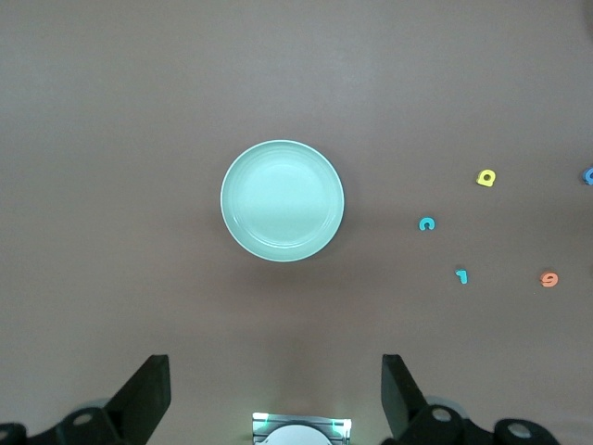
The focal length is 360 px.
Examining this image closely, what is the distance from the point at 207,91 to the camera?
561mm

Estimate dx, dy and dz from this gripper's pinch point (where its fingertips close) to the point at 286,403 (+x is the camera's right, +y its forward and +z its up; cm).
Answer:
(-1.4, 53.6, -28.5)

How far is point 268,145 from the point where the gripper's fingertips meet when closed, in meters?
0.439

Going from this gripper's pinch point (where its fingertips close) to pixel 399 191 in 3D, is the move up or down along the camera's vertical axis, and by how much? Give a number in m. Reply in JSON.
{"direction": "up", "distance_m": 0.119}

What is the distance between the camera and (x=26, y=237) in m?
0.640

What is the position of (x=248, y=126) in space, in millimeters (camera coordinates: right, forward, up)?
(-81, 572, 159)

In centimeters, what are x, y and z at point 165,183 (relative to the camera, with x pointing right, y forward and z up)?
(-22.5, 60.2, 7.3)

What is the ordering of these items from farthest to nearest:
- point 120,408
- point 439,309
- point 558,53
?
1. point 439,309
2. point 558,53
3. point 120,408

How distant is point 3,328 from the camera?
69.0 centimetres

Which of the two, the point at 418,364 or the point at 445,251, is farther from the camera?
the point at 418,364

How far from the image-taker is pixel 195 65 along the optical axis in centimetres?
55.3

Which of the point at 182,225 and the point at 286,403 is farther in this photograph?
the point at 286,403

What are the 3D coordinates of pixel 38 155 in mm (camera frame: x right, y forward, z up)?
(-441, 601, 120)

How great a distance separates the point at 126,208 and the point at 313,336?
0.401m

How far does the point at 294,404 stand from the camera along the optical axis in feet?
2.296

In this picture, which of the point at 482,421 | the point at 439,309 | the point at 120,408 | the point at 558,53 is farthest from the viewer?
the point at 482,421

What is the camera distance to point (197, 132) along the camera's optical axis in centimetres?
57.8

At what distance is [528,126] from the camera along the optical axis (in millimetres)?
550

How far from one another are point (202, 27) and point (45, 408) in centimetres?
79.7

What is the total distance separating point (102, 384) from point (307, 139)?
62.5 centimetres

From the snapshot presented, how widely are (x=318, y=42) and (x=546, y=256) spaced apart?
51.0cm

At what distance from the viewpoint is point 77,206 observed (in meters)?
0.620

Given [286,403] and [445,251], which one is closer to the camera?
[445,251]

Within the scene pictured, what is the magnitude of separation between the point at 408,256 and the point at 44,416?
80.1 cm

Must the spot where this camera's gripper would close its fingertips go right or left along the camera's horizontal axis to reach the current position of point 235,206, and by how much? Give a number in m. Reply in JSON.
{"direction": "left", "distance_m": 0.095}

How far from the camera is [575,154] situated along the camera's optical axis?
1.826 feet

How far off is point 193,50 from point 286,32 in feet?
0.479
